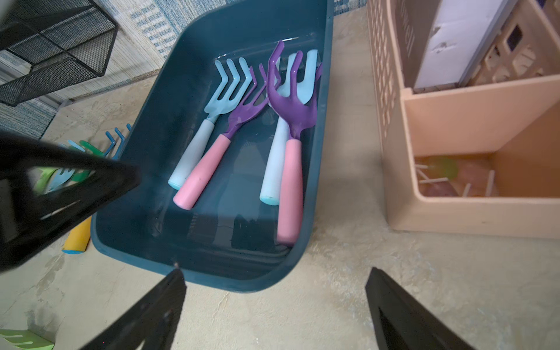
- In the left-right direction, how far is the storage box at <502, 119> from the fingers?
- right by 15.0 centimetres
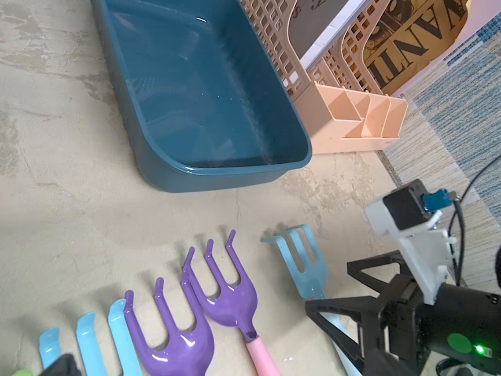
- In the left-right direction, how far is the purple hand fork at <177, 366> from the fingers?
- left by 4.6 centimetres
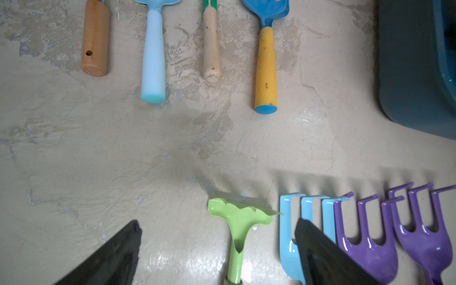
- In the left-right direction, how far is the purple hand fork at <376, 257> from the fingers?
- right by 17.5 centimetres
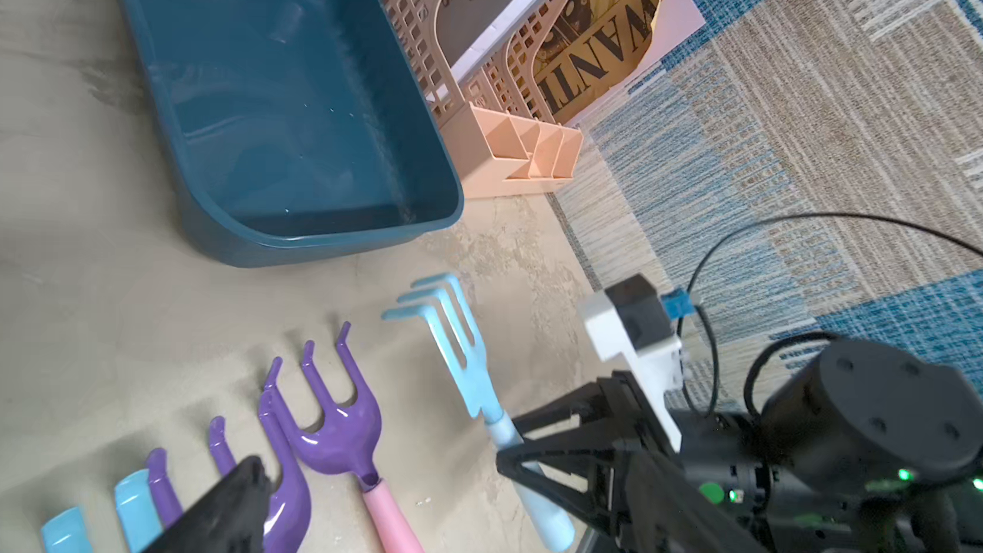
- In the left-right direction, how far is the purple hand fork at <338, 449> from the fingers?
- left by 8.4 centimetres
